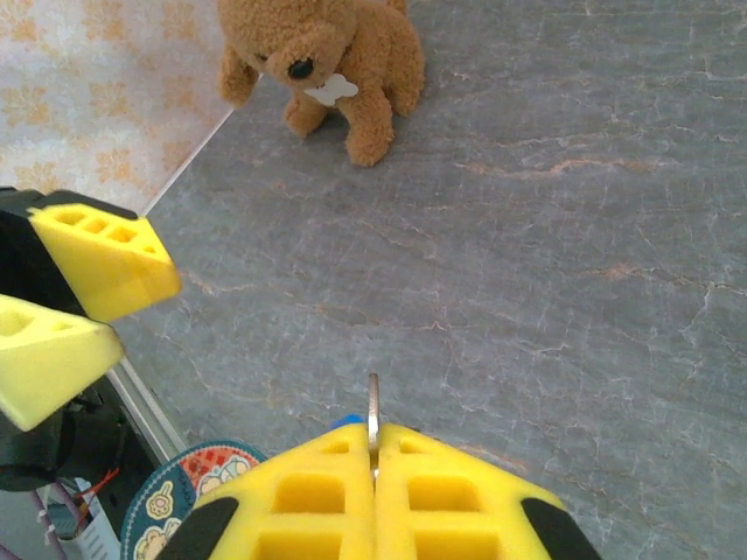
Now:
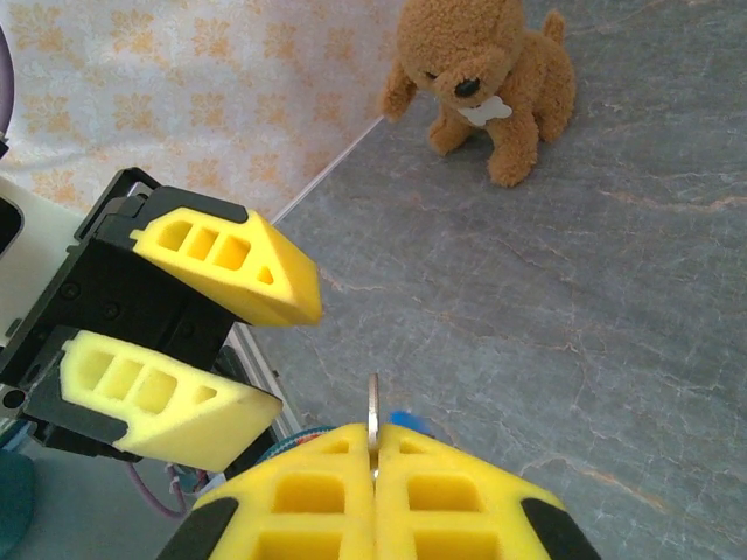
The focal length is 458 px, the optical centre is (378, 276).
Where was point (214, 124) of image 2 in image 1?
[39, 122]
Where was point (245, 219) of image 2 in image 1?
moved
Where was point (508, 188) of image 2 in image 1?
[368, 167]
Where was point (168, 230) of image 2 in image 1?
moved
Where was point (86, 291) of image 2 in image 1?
moved
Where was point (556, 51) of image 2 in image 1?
[398, 22]
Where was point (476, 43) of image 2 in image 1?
[302, 20]
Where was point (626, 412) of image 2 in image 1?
[490, 383]
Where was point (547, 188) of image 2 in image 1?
[406, 164]
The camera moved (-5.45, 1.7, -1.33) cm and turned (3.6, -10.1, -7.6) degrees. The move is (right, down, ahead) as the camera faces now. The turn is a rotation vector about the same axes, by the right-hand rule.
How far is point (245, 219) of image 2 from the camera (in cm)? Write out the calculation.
Same point in image 1: it moved, so can't triangulate
Depth by eye: about 14.4 cm
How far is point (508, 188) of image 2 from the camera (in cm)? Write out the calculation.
Same point in image 1: (368, 167)
Lens distortion: small
With the camera's turn undone = (368, 167) rotated by (-3.6, 10.1, 7.6) degrees = (461, 201)
Shift in x = 461 - 508 = -47 px
Pixels from centre = 461 - 378 = 83 px
Depth = (focal length * move right - pixels from centre * move ahead) / shift = (458 * (-5.45) - 83 * (-1.33)) / (-47) = (-2496.1 - (-110.39)) / (-47) = -2385.71 / (-47) = 50.8 cm
